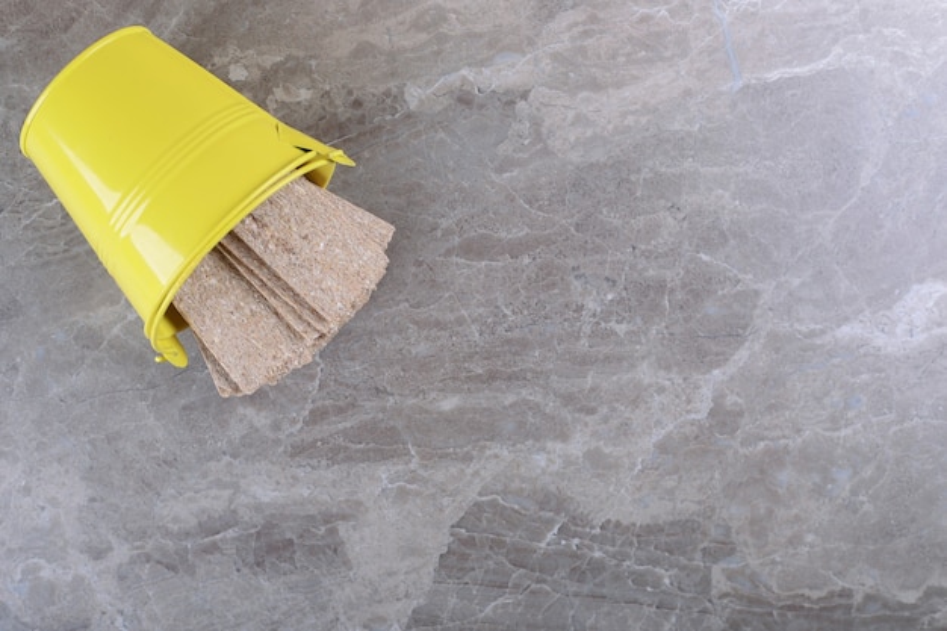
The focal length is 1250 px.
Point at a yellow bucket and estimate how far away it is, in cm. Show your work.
Location: (159, 165)
Edge pixels: (80, 56), (214, 244)
Apparent size = √((214 − 80)² + (244 − 56)²) = 231 px
True size ≈ 13.5 cm
Distance = focal length × true size ÷ apparent size = 1250 × 13.5 ÷ 231 = 73.1 cm
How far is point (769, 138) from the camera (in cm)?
85.5
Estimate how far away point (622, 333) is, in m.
0.866
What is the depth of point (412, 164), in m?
0.862
